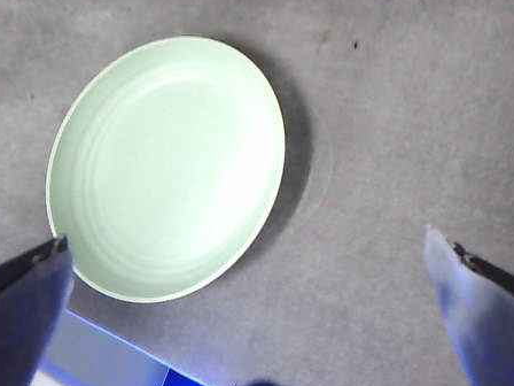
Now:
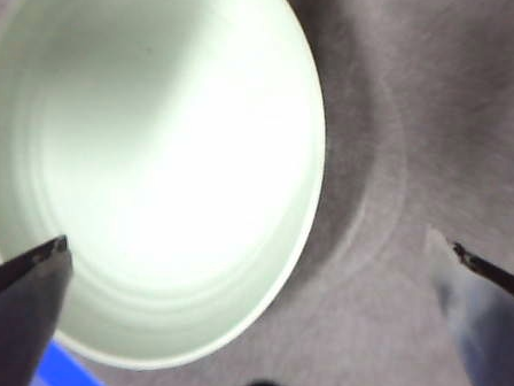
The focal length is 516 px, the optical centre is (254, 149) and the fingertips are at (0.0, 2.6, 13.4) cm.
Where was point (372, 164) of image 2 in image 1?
[312, 153]
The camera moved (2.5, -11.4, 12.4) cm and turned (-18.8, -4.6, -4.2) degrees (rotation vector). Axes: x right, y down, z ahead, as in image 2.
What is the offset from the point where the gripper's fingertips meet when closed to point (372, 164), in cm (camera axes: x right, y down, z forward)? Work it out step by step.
In image 1: (312, 153)
Lens distortion: small
Corrected for the turn = (312, 153) rotated by (18.8, 4.6, 4.2) degrees = (365, -17)
Shift in y = -17 - 164 = -181 px
Pixels from centre = -17 - 149 = -166 px
Depth = (focal length * move down - pixels from centre * move ahead) / shift = (516 * (-11.4) - (-166) * 12.4) / (-181) = (-5882.4 - (-2058.4)) / (-181) = -3824 / (-181) = 21.1 cm
Right of the camera = (x - centre x) * depth / focal length = (372 - 254) * 21.1 / 516 = 4.8 cm
Down from the camera = (y - centre y) * depth / focal length = (164 - 149) * 21.1 / 516 = 0.6 cm
Offset = (right, down, depth) - fingertips = (4.8, 0.6, 21.1) - (0.0, 2.6, 13.4) = (4.8, -2.0, 7.7) cm
Between the fingers? no
